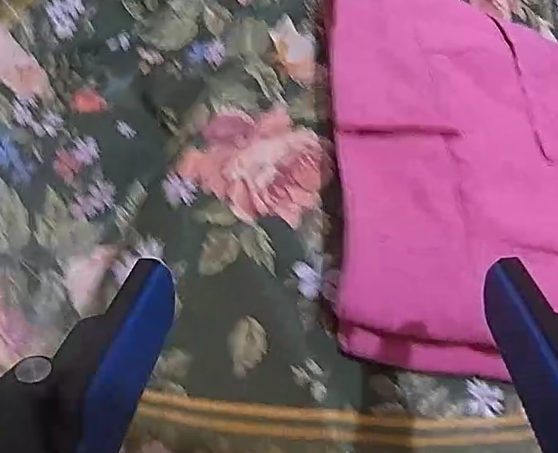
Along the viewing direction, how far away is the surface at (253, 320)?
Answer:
174 millimetres
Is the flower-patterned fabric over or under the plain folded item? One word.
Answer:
Under
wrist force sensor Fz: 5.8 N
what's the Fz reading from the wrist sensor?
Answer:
5.8 N
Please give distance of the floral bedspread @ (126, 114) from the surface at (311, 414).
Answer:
200 millimetres
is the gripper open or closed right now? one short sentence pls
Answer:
The gripper is open.
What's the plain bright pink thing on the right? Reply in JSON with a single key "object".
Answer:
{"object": "folded cloth"}
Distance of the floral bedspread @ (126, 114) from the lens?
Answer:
281 millimetres
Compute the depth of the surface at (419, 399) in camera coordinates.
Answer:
161 millimetres
